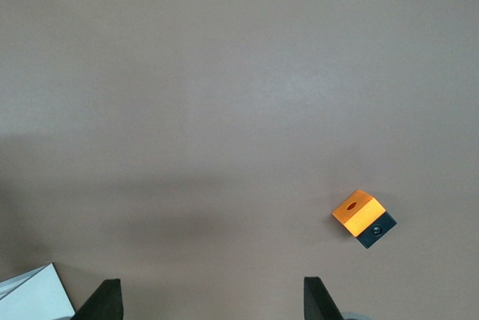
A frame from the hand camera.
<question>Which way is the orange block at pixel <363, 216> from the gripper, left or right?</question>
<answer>Right.</answer>
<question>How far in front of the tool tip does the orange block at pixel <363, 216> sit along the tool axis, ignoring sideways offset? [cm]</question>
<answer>37.1 centimetres.</answer>
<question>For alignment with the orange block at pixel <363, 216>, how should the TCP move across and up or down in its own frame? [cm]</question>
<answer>Right 24.2 centimetres and down 6.5 centimetres.</answer>
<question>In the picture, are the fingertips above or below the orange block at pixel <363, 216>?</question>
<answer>Below.</answer>
